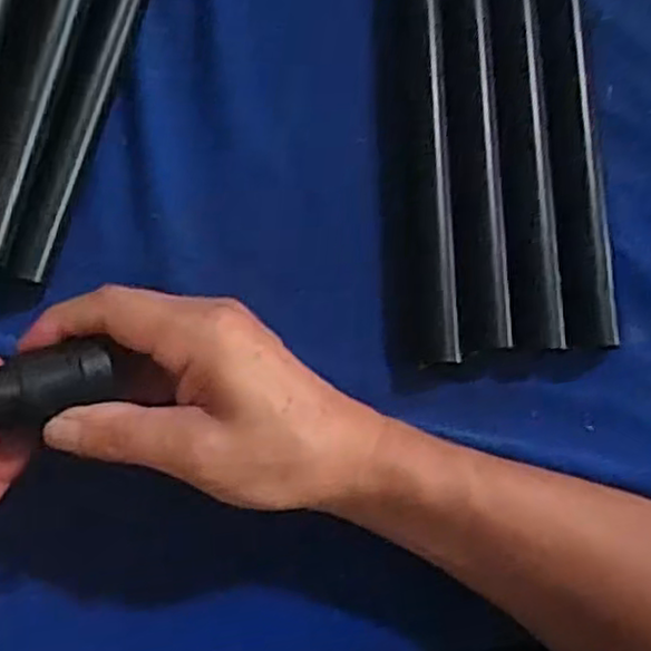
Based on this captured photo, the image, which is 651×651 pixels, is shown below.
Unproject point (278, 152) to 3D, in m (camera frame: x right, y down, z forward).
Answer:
(-0.025, -0.090, 0.396)

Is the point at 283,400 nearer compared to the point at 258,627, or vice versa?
the point at 283,400

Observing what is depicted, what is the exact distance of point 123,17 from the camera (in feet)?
1.29

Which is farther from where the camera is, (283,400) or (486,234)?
(486,234)

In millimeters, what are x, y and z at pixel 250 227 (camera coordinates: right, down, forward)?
(-38, -49, 387)

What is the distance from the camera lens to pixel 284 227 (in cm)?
38.7

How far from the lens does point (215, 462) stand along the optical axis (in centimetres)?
28.9

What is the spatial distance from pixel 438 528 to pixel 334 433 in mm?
60

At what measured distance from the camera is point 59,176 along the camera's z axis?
0.38 m

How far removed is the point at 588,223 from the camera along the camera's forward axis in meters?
0.37

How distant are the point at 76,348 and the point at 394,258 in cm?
15.7

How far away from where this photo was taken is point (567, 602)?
0.32 meters

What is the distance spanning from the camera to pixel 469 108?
1.244 ft

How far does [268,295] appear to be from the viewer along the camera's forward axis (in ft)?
1.27

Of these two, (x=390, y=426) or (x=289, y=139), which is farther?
(x=289, y=139)

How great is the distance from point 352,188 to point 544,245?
0.10 m

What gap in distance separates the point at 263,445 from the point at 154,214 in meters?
0.15

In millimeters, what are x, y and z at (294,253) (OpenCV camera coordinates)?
(-15, -36, 387)

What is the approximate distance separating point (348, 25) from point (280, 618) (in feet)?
1.01

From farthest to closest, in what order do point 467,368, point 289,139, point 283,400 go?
point 289,139
point 467,368
point 283,400

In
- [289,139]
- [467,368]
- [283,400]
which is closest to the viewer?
[283,400]

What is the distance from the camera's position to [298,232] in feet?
1.27
